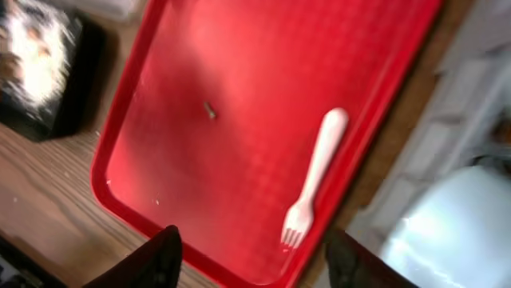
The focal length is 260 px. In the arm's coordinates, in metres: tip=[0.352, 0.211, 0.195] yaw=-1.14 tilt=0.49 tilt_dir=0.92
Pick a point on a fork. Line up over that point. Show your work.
Fork: pixel (315, 180)
Spot straight below the gripper: (296, 174)
Error right in the picture: about 0.020 m
Error up in the picture: about -0.004 m
Picture right, in the arm's axes = (cos(yaw), sin(yaw)) = (cos(-1.14), sin(-1.14)) = (0.418, -0.909)
Picture up, in the arm's axes = (-sin(yaw), cos(yaw)) = (0.909, 0.418)
Move = error right * picture right + error up * picture up = 0.020 * (0.418, -0.909) + (-0.004) * (0.909, 0.418) = (0.005, -0.020) m
Goal = tip + move = (0.352, 0.211) + (0.005, -0.020) = (0.357, 0.191) m
Distance to move = sqrt(0.005^2 + (-0.020)^2) = 0.021 m
Lined up already (within 0.02 m)? 0.021 >= 0.02, so no
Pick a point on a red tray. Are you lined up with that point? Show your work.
Red tray: pixel (200, 192)
Spot straight below the gripper: (296, 174)
Error right in the picture: about -0.117 m
Error up in the picture: about -0.027 m
Picture right, in the arm's axes = (cos(yaw), sin(yaw)) = (cos(-1.14), sin(-1.14)) = (0.418, -0.909)
Picture up, in the arm's axes = (-sin(yaw), cos(yaw)) = (0.909, 0.418)
Move = error right * picture right + error up * picture up = -0.117 * (0.418, -0.909) + (-0.027) * (0.909, 0.418) = (-0.073, 0.095) m
Goal = tip + move = (0.352, 0.211) + (-0.073, 0.095) = (0.279, 0.306) m
Distance to move = sqrt((-0.073)^2 + 0.095^2) = 0.120 m
Lined up (within 0.02 m)? 0.120 >= 0.02, so no
